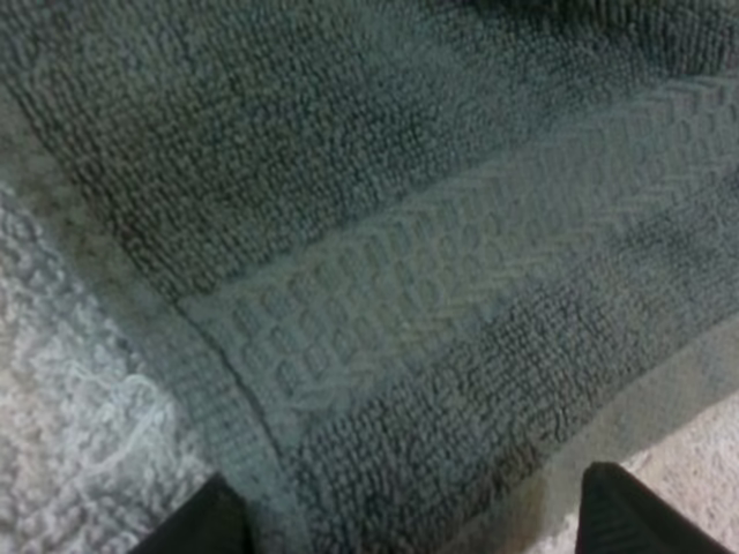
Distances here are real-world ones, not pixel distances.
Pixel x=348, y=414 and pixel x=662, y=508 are 43 mm apart.
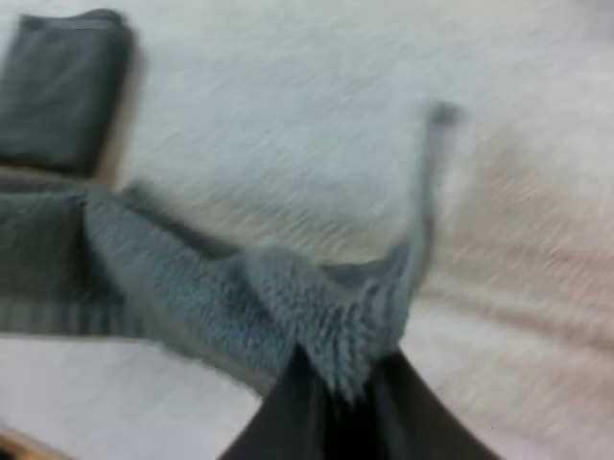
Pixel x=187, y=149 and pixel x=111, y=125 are 83 mm apart.
